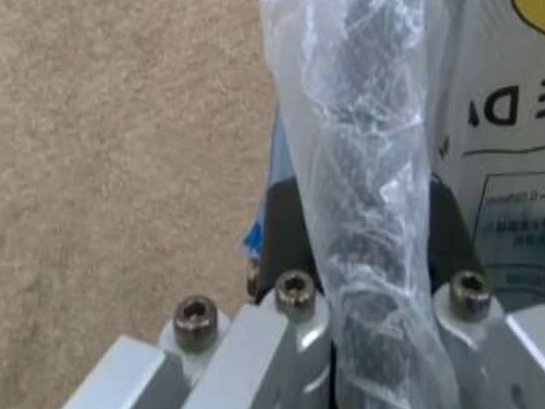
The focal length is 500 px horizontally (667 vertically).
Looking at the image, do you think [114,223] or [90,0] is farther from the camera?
[90,0]

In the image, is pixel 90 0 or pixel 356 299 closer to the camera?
pixel 356 299

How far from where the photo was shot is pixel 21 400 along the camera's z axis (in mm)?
321

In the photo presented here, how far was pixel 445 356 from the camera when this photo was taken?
95 millimetres

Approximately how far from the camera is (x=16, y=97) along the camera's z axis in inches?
14.91

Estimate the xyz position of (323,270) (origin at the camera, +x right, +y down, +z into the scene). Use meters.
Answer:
(0.011, 0.010, 0.103)

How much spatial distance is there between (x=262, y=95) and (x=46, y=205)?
0.161 meters

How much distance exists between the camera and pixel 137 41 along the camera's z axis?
0.388 meters

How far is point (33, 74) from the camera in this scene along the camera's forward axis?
0.383 m

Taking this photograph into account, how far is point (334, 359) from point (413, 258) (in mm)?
22

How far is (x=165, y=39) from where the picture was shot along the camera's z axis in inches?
15.22

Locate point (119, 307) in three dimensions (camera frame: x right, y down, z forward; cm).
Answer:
(-9.8, 5.0, 33.2)

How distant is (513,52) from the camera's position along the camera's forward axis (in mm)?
188

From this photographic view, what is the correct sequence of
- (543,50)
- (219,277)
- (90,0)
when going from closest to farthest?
(543,50), (219,277), (90,0)

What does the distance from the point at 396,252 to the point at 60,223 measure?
11.96 inches

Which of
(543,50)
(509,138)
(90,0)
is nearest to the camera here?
(543,50)

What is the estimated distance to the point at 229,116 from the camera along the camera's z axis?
1.204ft

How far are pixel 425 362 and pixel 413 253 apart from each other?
16 millimetres

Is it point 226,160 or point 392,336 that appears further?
point 226,160

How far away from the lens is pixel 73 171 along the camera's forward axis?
0.360 meters

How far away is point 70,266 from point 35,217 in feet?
0.127

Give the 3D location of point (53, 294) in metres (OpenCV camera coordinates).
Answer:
(-0.142, 0.044, 0.337)
